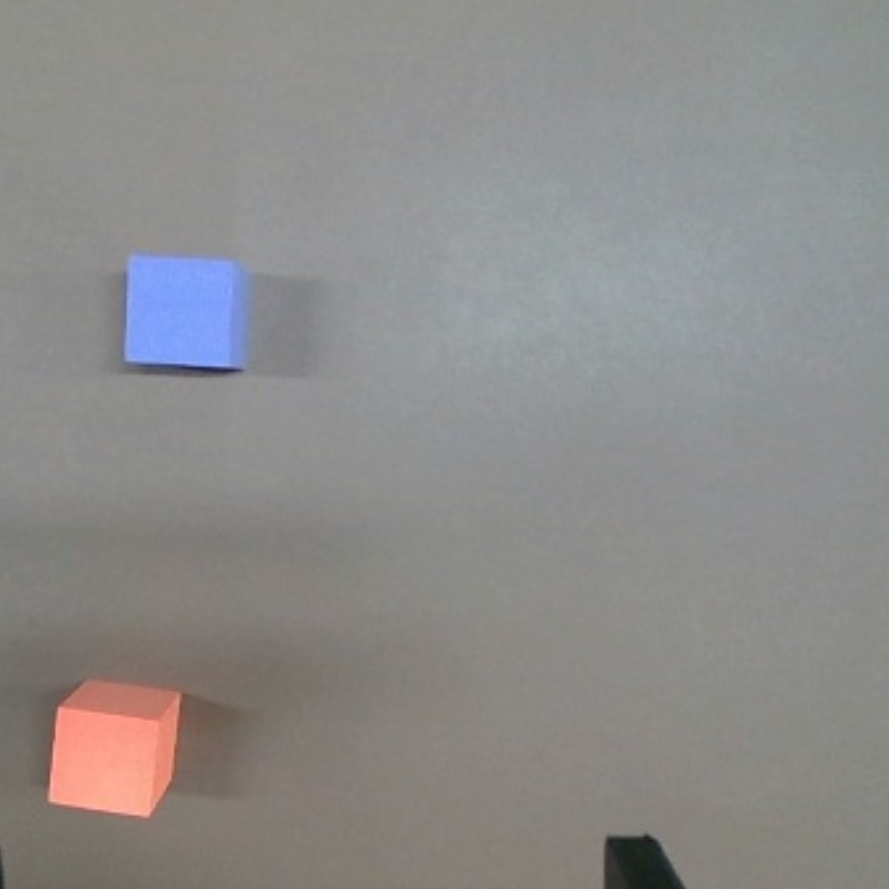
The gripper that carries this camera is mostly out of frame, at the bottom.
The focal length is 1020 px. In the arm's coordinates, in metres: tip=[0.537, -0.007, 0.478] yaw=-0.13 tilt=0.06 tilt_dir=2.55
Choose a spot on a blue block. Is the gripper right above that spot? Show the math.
Blue block: pixel (188, 304)
Going straight down, the gripper lands at: (389, 512)
Gap right in the picture ~ -0.110 m
Gap up in the picture ~ 0.125 m
Picture right, in the arm's axes = (cos(yaw), sin(yaw)) = (cos(-0.13), sin(-0.13)) = (0.992, -0.130)
Picture up, in the arm's axes = (-sin(yaw), cos(yaw)) = (0.130, 0.992)
Move = gap right * picture right + gap up * picture up = -0.110 * (0.992, -0.130) + 0.125 * (0.130, 0.992) = (-0.093, 0.138) m
Target = tip + move = (0.537, -0.007) + (-0.093, 0.138) = (0.444, 0.131) m
Distance to move = sqrt((-0.093)**2 + 0.138**2) = 0.166 m
Lined up (within 0.02 m)? 0.166 >= 0.02, so no
